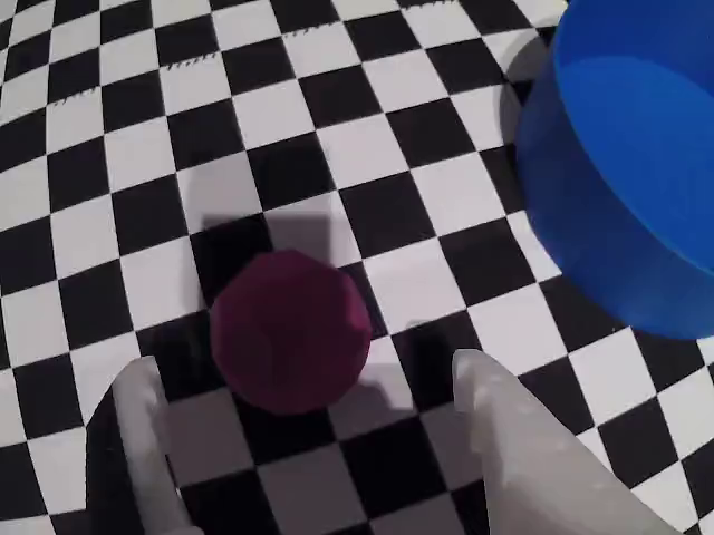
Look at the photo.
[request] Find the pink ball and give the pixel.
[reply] <289, 331>
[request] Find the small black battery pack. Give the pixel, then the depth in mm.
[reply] I don't see any small black battery pack in this image.
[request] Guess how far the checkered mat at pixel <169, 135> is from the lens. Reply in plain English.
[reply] The checkered mat at pixel <169, 135> has a depth from the camera of 160 mm.
